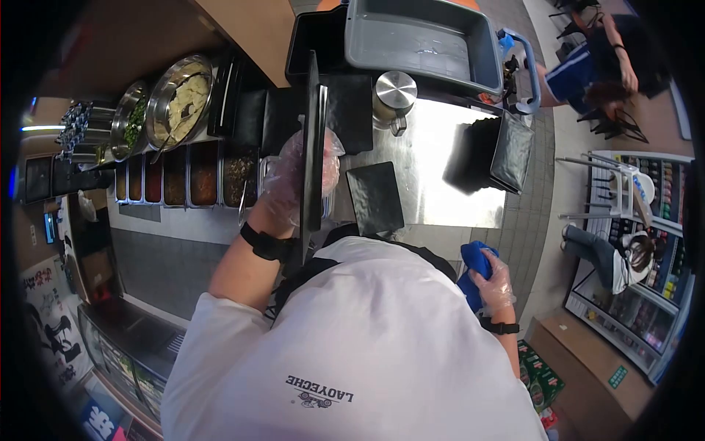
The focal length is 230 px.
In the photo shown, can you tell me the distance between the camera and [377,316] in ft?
0.822

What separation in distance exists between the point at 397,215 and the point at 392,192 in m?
0.069

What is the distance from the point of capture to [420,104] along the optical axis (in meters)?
1.431

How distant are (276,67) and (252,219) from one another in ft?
2.063

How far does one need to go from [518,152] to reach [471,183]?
216mm

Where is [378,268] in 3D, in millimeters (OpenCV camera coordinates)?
(35, 83, 358)

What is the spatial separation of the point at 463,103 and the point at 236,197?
960 millimetres

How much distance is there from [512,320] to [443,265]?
222 millimetres

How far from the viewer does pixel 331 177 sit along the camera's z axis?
0.277 m

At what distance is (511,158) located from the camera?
49.9 centimetres

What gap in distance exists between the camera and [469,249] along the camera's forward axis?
49.9 cm

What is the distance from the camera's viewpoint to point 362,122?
47.9cm

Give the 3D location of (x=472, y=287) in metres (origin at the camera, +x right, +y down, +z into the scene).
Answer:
(0.273, 0.166, 0.466)

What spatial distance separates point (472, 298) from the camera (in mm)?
464

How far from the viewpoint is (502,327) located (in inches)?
14.63

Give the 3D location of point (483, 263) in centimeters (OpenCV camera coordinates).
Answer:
(29.4, 10.8, 46.0)

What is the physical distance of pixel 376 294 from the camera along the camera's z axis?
0.298m

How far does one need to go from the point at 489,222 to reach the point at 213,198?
39.58 inches
